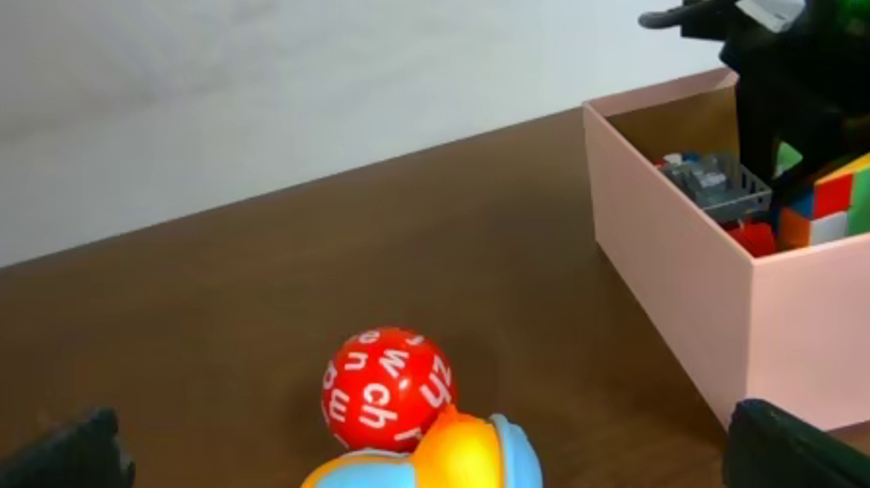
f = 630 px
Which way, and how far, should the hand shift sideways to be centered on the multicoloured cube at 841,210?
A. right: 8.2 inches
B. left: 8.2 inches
A
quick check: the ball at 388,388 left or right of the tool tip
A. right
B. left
B
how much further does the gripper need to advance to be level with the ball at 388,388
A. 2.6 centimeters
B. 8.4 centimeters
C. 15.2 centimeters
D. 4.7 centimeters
C
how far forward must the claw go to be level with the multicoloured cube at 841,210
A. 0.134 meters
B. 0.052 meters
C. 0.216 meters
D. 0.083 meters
C
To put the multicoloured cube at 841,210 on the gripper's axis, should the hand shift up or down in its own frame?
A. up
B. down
B
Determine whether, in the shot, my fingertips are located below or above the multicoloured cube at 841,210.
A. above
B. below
B
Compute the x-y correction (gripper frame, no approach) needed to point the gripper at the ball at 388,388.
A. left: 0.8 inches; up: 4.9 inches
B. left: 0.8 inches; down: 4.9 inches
B
